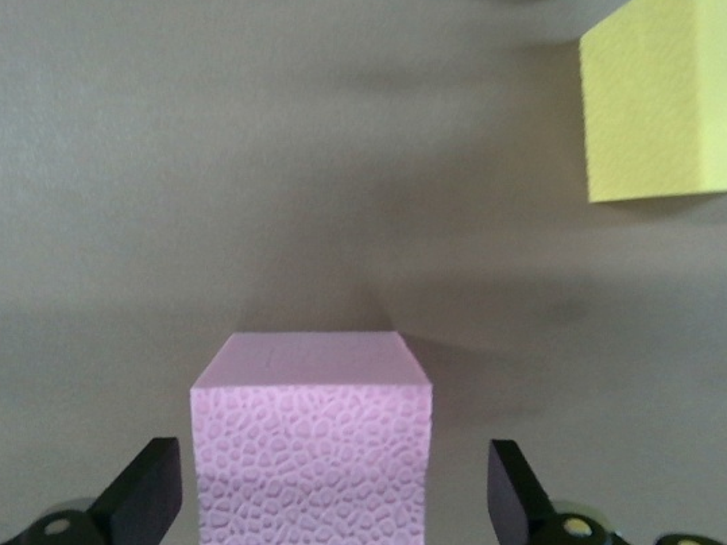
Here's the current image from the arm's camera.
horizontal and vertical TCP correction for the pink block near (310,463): 0.3 cm to the left, 1.9 cm up
